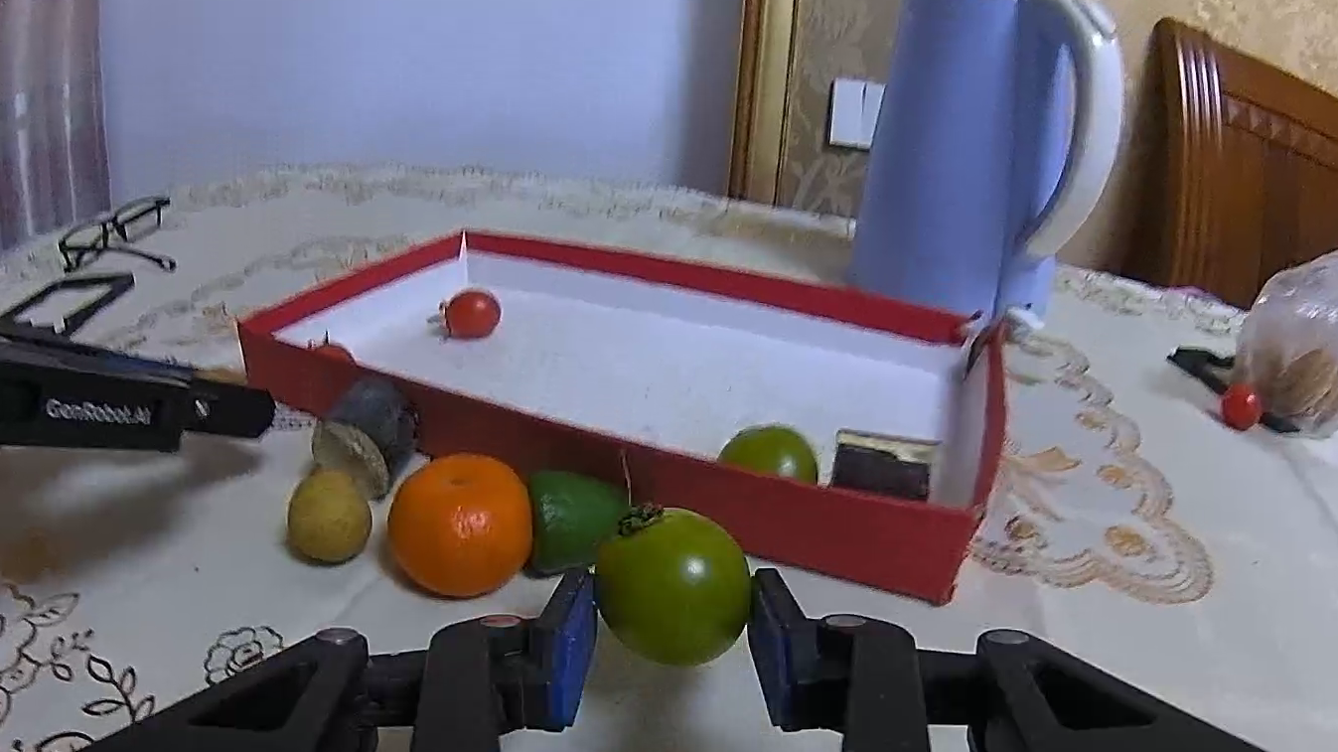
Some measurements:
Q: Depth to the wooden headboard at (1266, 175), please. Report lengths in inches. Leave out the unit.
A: 32.2
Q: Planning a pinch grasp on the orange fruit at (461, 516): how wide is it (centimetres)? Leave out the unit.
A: 4.1
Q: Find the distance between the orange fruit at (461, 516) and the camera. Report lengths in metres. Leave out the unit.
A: 0.193
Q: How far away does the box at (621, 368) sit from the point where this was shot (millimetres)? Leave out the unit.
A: 352
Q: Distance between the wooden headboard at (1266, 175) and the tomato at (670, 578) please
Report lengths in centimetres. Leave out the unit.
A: 120.7
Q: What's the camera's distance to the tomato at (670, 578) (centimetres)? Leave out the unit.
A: 12.8
